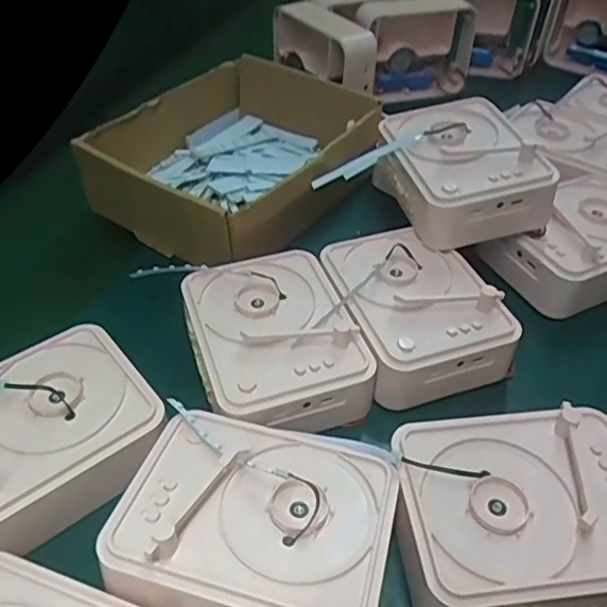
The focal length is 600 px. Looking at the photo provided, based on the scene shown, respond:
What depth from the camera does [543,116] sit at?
56.8cm

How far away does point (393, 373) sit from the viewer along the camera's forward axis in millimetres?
358

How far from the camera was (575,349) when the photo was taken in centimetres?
41.6

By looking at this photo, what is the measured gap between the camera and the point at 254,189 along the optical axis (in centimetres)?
52.8

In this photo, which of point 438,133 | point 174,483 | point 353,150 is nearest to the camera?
point 174,483

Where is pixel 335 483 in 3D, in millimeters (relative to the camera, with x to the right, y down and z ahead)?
(16, 89, 298)

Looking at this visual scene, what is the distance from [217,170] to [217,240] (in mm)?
141

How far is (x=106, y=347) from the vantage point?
0.359 metres

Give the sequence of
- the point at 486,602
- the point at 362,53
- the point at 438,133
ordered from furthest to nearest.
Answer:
the point at 362,53
the point at 438,133
the point at 486,602

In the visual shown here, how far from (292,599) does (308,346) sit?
5.88 inches

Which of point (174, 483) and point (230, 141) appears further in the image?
point (230, 141)

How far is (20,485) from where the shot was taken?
298 mm

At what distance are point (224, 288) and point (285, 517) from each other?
0.164 m

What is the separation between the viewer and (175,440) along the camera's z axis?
0.311m

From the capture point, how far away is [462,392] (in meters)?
0.389

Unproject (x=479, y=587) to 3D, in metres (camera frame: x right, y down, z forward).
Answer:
(0.078, 0.126, 0.266)

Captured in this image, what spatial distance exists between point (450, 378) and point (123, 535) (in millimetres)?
210

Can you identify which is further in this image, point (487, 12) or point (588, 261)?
point (487, 12)

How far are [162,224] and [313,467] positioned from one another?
0.241 meters

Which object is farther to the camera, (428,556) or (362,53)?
(362,53)

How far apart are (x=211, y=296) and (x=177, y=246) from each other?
0.096 metres

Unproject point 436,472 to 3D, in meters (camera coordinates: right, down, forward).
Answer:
(0.067, 0.085, 0.299)

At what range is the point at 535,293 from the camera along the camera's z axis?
1.453ft
